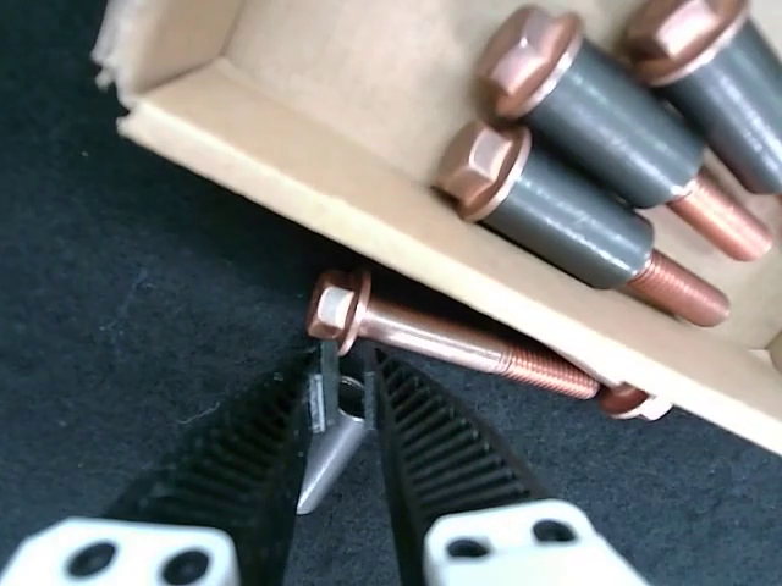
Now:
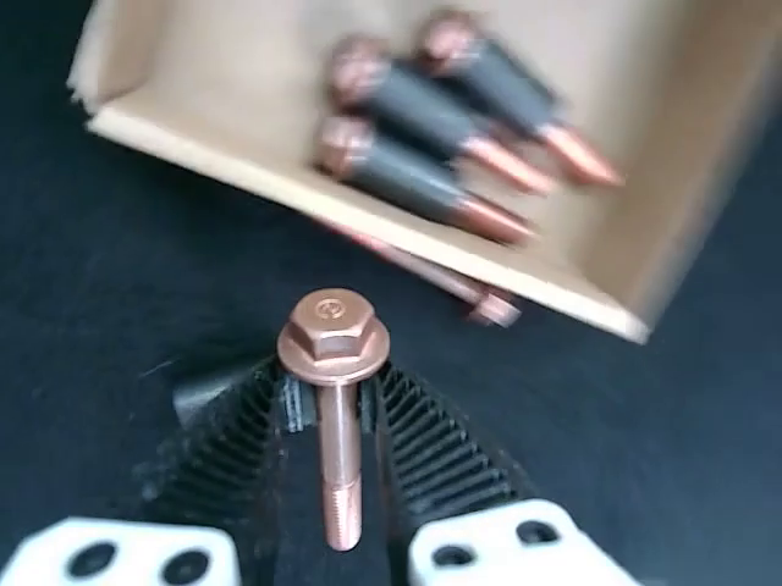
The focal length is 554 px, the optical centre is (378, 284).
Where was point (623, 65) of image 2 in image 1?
out of view
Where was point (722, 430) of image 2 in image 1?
out of view
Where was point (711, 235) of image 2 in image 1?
out of view
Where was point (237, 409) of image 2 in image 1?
on the gripper
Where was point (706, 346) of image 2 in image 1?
out of view
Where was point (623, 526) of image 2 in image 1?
out of view
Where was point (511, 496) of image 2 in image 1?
on the gripper
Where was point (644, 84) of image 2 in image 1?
out of view
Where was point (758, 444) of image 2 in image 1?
out of view
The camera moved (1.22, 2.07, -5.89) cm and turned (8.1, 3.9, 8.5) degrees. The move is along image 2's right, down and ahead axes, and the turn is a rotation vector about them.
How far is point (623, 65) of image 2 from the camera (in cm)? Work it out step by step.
Match in image 1: out of view, so can't triangulate
Estimated depth ≈ 15.6 cm
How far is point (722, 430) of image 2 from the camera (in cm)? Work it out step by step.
Match in image 1: out of view, so can't triangulate
Estimated depth ≈ 19.7 cm
